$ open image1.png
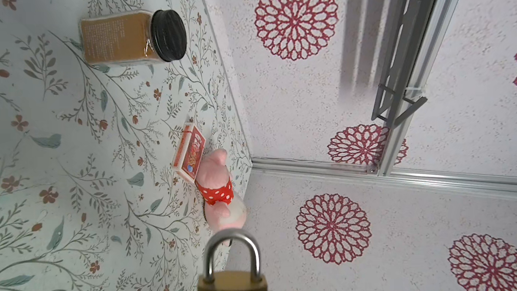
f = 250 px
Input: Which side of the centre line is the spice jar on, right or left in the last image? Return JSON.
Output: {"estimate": "left"}
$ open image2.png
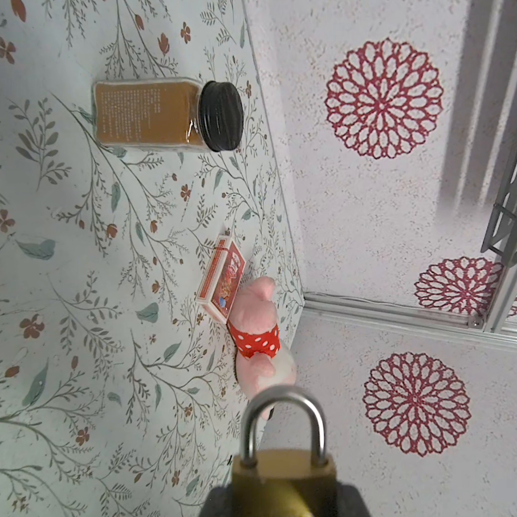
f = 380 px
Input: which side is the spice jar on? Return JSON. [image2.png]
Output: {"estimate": "left"}
